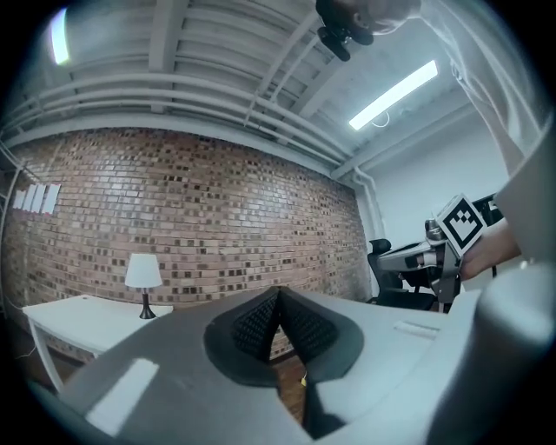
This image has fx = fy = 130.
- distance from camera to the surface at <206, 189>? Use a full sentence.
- The camera is separated from the surface at <206, 189> by 106.2 centimeters.
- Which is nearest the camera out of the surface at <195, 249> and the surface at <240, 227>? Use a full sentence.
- In this photo, of the surface at <195, 249> and the surface at <240, 227>, the one closer to the camera is the surface at <195, 249>.
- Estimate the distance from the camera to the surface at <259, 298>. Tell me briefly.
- The surface at <259, 298> sits 8.7 centimeters from the camera.
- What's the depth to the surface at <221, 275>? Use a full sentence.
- Along the camera's viewing axis, the surface at <221, 275> is 94.5 centimeters out.
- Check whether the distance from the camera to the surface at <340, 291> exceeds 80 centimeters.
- Yes.
